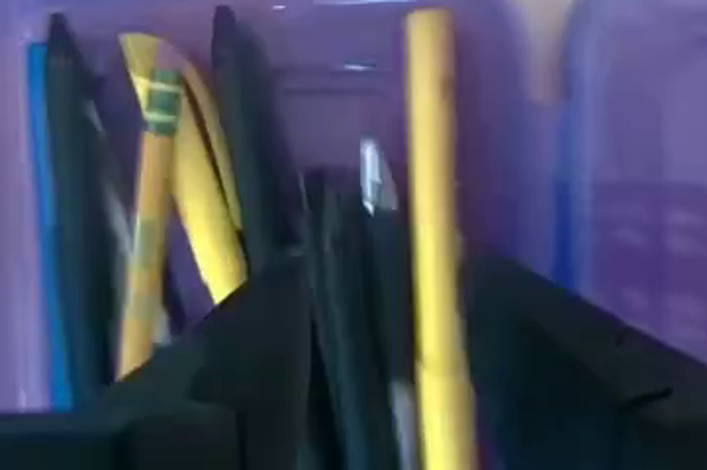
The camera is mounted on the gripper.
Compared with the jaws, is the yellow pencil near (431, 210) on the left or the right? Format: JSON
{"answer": "right"}
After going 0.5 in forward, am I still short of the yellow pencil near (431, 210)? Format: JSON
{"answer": true}
